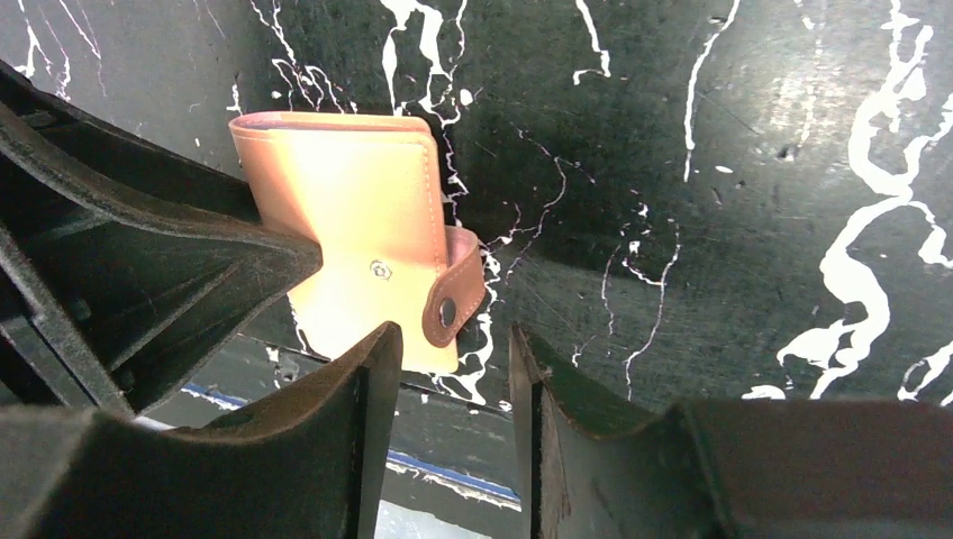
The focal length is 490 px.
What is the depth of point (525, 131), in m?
0.152
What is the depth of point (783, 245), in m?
0.146
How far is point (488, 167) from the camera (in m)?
0.163
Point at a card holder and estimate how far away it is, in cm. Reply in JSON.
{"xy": [342, 168], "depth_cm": 15.9}
